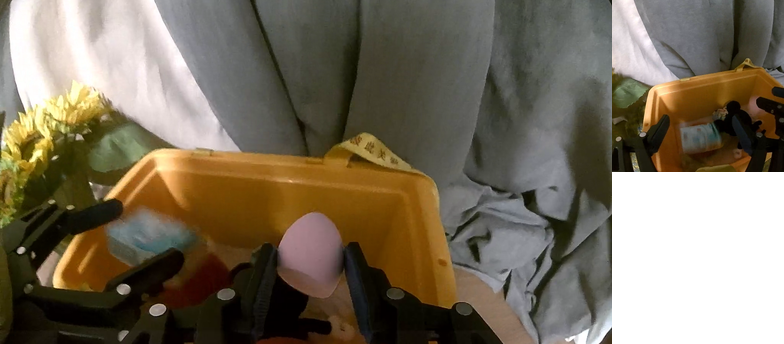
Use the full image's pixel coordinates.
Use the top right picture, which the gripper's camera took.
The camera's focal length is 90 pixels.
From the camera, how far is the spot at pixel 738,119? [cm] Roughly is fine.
Its depth is about 9cm.

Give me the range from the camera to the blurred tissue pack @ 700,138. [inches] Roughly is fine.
Maybe 7in.

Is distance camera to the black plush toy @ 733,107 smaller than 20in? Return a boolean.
true

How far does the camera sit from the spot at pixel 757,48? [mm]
The spot at pixel 757,48 sits about 197mm away.

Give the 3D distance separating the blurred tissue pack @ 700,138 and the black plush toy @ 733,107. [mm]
That's roughly 108mm.

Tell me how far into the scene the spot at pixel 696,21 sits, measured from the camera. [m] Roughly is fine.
Looks like 0.14m.

